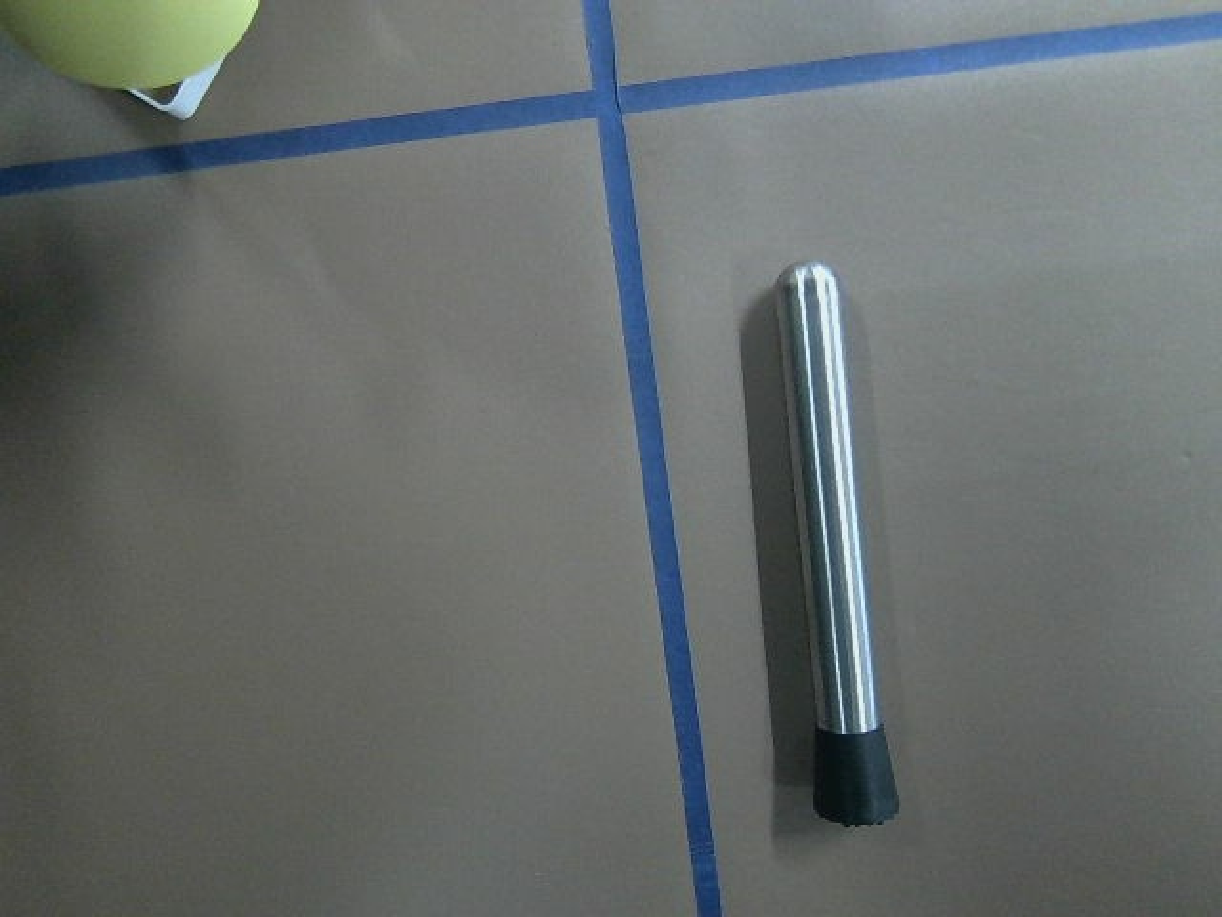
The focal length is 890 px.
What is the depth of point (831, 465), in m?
0.324
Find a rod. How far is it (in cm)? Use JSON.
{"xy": [835, 554], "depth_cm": 32.6}
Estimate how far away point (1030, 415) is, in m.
0.340
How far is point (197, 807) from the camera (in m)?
0.349
